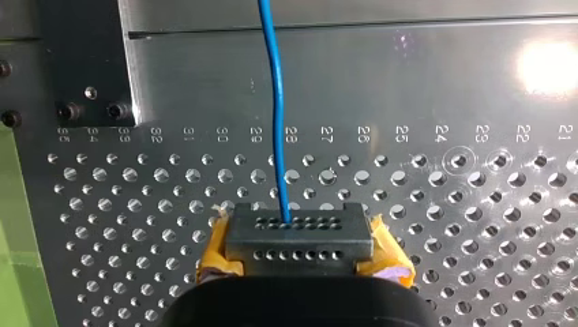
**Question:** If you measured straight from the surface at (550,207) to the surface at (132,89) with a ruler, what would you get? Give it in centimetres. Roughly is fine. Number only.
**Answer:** 24

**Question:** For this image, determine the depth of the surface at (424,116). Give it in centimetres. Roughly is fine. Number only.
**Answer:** 22

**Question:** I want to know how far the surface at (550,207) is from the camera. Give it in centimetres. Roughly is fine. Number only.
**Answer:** 22

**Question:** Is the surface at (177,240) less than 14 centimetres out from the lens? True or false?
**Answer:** False.

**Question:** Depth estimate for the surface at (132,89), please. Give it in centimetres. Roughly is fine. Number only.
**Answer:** 23

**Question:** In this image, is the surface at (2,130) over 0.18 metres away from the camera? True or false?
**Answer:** True.

